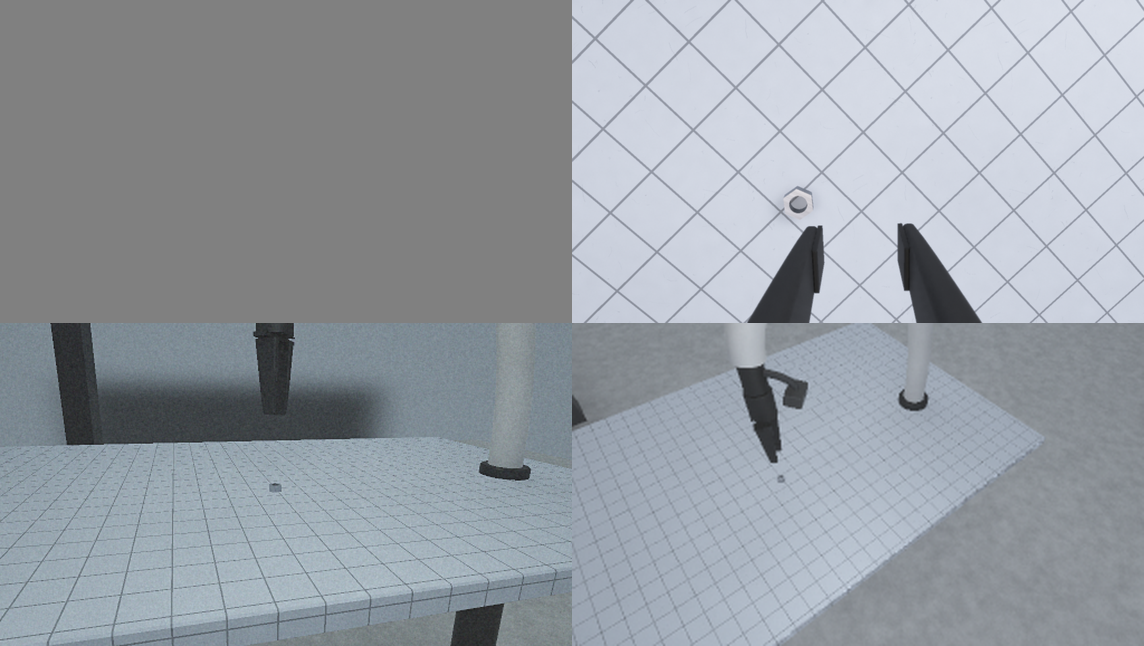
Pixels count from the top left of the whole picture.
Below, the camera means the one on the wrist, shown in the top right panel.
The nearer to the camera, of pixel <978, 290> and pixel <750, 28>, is pixel <750, 28>.
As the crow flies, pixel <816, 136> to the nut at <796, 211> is 5.5 centimetres.
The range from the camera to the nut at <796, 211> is 27.0 centimetres.
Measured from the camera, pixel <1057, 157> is 28.8 centimetres away.
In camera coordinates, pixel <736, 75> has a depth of 25.8 centimetres.
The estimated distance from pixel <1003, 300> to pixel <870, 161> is 15.5 centimetres.
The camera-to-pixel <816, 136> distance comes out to 27.0 centimetres.
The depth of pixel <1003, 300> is 30.4 centimetres.
